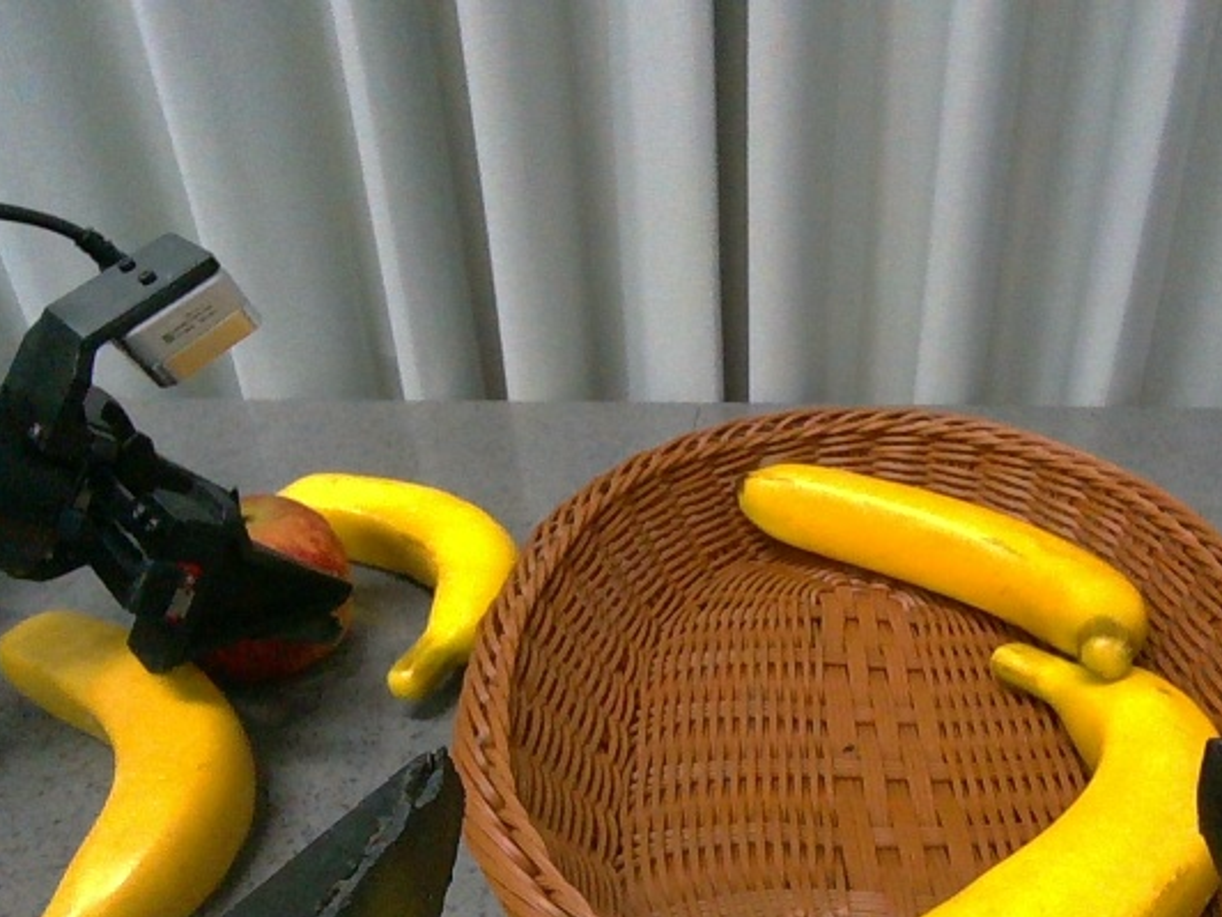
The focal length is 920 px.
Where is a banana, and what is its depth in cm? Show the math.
Location: (961, 550)
Endpoints: (931, 588), (968, 502)
Span in pixels = √((968 − 931)² + (588 − 502)²) = 94 px
Real span ≈ 3.9 cm
Depth = focal length × real span / span in pixels = 920 × 3.9 / 94 = 38.2 cm
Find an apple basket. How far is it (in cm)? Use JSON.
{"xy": [740, 748], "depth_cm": 31.9}
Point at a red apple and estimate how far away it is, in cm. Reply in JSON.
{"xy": [281, 522], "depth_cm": 36.1}
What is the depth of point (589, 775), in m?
0.294
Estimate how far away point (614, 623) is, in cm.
35.9
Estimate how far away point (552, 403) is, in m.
0.649
